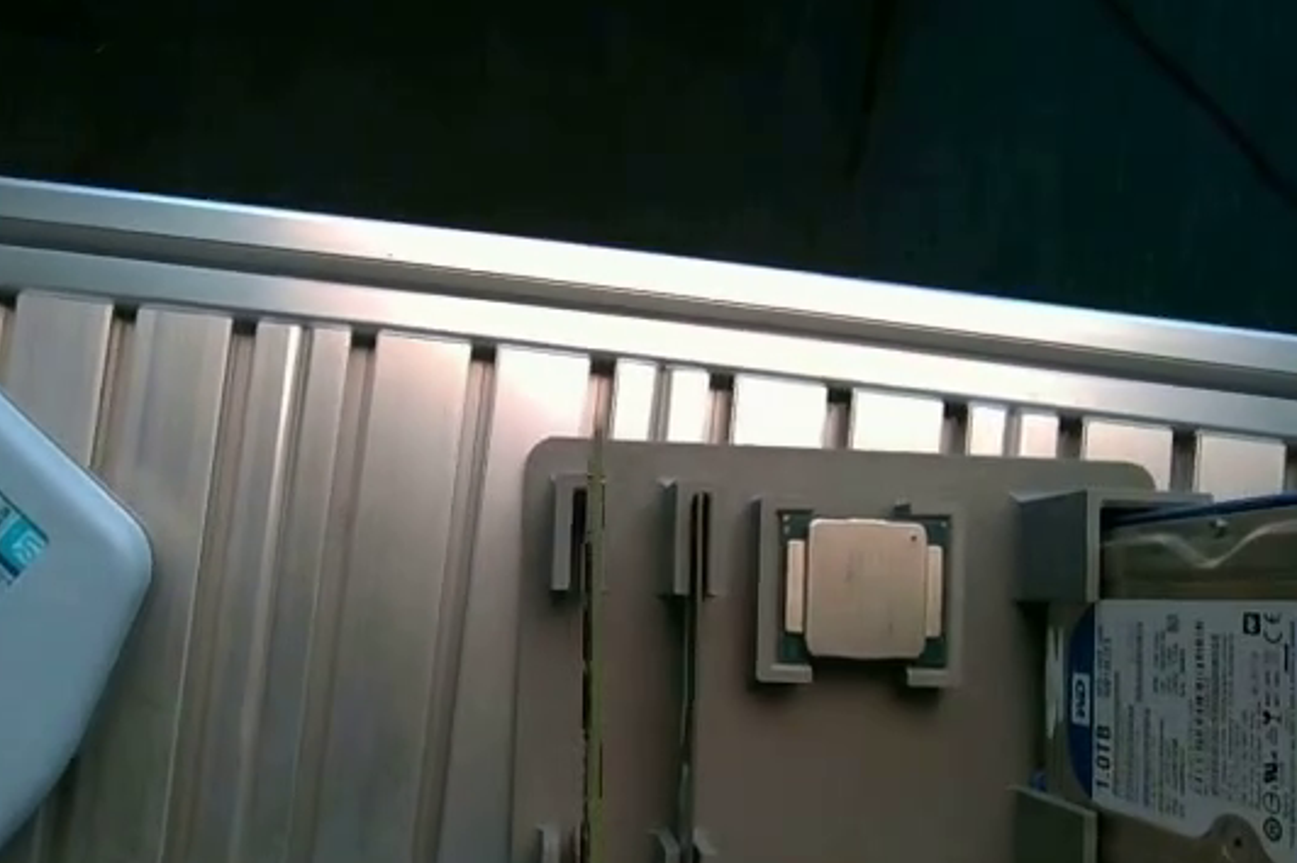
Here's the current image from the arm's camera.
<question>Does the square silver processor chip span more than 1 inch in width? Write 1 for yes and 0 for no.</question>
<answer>1</answer>
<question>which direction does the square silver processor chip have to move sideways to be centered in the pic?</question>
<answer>left</answer>
